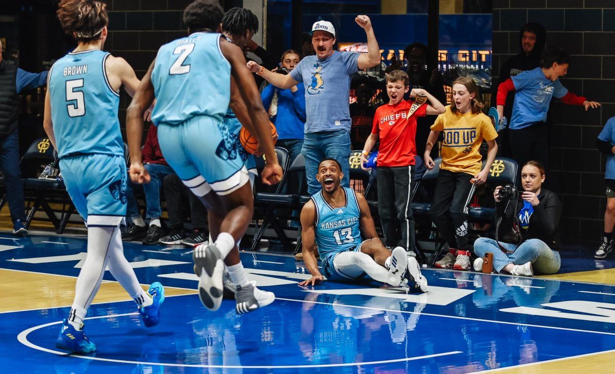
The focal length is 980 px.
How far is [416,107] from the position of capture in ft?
30.7

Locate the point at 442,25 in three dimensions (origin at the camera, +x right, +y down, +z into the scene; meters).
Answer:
(1.65, -1.98, 11.96)

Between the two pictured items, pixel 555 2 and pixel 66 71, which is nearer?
pixel 66 71

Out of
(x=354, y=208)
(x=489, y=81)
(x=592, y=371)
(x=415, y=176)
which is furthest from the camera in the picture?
(x=489, y=81)

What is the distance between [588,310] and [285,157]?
432 centimetres

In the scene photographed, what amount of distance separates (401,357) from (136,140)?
1862 mm

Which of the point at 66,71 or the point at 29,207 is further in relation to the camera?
the point at 29,207

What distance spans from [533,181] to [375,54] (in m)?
1.87

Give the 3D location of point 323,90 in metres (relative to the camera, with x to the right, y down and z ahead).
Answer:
(0.15, -0.91, 9.19)

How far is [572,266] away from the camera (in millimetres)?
9320

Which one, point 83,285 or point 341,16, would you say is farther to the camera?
point 341,16

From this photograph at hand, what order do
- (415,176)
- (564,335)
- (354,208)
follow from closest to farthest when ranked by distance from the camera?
(564,335), (354,208), (415,176)

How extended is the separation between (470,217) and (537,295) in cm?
173

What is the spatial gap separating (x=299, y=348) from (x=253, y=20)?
6.82 ft

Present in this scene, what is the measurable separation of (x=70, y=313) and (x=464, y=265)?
4619mm

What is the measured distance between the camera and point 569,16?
1123cm

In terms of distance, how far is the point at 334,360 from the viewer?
17.2 ft

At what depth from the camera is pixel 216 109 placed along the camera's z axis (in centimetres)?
520

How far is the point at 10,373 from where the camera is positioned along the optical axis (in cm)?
491

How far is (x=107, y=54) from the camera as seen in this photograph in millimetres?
5578

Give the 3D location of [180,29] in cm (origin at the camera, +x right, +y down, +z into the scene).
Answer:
(-174, -214, 1334)

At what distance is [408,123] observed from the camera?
30.6ft

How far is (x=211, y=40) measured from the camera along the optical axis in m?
5.27
